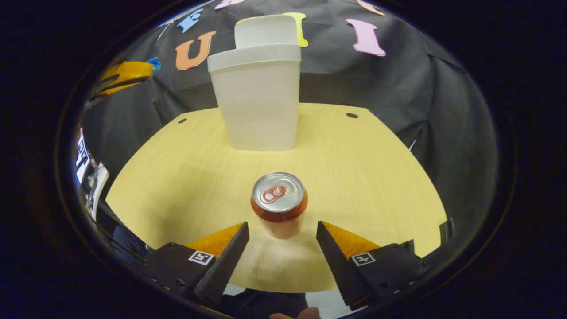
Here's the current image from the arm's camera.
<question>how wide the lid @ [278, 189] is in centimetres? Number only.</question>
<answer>5.3</answer>
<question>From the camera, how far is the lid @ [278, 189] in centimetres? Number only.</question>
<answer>14.5</answer>
